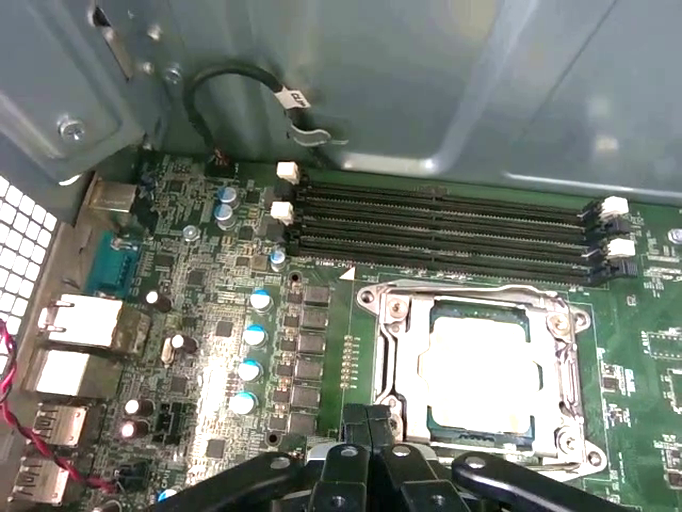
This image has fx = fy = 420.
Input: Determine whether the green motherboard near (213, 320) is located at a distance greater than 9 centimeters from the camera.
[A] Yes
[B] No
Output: A
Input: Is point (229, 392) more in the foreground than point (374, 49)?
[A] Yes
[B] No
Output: B
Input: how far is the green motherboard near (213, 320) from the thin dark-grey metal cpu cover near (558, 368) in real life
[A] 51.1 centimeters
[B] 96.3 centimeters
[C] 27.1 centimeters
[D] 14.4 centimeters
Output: D
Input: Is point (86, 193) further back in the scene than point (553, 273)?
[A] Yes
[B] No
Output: B
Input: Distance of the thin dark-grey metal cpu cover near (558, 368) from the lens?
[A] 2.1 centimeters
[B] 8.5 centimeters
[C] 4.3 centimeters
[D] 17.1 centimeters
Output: D
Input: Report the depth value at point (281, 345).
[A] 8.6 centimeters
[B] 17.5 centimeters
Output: B
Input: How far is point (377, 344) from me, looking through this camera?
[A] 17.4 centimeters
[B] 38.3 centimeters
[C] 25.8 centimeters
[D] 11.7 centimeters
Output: A
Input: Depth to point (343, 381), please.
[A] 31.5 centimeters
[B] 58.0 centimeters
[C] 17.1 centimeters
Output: C
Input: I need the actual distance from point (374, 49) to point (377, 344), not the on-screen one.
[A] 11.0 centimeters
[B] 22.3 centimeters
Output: A
